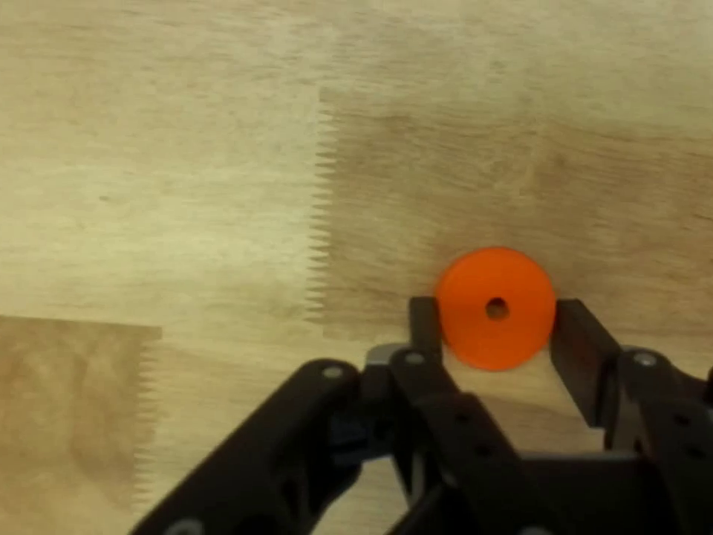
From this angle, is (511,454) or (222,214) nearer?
(511,454)

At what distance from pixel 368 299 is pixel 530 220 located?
56 mm

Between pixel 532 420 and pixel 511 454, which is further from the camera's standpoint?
pixel 532 420

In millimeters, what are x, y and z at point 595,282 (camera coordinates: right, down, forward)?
(76, 5, 168)

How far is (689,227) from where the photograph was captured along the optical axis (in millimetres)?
167

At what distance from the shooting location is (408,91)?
16.6 centimetres

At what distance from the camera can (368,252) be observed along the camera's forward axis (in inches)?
6.64

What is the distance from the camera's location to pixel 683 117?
0.540 feet

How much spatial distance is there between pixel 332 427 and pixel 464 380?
73 mm

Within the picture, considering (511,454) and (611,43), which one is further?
(611,43)

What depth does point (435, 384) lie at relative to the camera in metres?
0.113

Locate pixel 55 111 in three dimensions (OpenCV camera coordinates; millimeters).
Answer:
(-88, -46, 168)

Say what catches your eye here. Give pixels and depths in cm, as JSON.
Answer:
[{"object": "orange disc", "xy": [496, 338], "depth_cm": 15.9}]

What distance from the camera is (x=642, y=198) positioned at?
6.55 inches

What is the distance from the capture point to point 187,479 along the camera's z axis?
0.090 m

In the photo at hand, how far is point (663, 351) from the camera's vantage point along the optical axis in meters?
0.169

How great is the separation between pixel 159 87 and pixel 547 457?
146 mm

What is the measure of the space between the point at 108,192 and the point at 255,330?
0.060m
